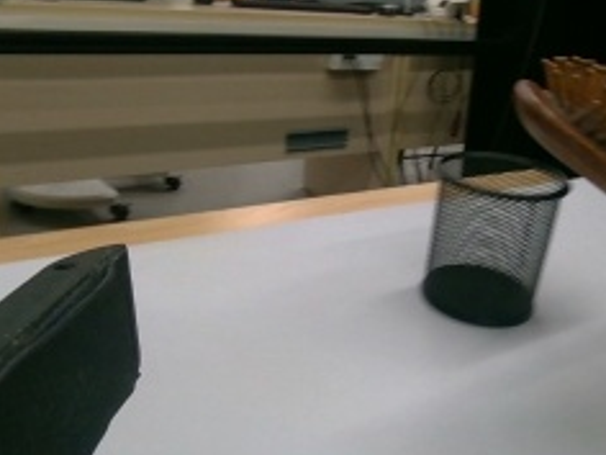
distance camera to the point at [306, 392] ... 12.1in
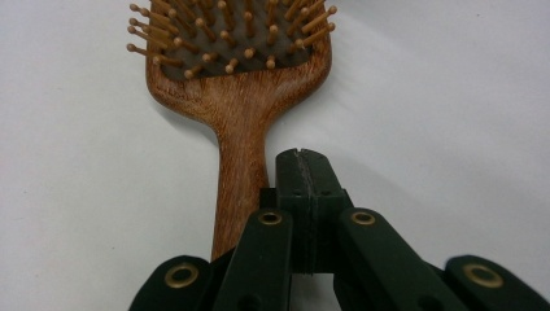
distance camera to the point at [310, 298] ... 3.9in
